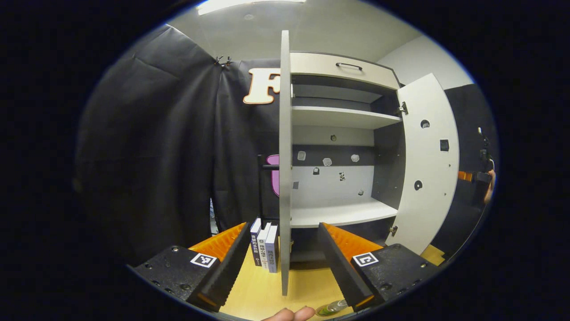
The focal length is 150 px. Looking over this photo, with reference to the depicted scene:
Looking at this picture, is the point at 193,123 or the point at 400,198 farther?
the point at 193,123

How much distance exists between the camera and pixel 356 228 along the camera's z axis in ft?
1.988

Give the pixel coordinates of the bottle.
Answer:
[331,307]

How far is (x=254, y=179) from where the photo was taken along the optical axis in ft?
2.601

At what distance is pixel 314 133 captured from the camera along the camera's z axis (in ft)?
2.250

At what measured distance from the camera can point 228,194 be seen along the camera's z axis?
0.764 m

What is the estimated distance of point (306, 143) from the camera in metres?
0.687

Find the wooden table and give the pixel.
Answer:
[258, 290]

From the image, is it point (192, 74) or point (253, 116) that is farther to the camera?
point (253, 116)

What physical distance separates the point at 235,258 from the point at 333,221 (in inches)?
18.19

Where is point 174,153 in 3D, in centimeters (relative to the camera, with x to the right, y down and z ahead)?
(-44.1, -4.4, 44.6)

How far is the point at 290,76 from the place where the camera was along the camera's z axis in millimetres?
184

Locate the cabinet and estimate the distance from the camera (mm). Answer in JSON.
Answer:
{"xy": [343, 214], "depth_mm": 516}

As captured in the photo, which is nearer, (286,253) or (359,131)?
(286,253)

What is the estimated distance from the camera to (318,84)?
51.4 cm

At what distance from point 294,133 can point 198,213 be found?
2.185 feet

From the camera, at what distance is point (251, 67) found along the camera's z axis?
73.8 centimetres

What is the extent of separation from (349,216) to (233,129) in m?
0.768

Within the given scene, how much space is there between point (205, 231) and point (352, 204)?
2.559 feet

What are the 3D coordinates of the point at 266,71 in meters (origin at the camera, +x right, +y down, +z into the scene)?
(-0.114, -0.670, 0.735)
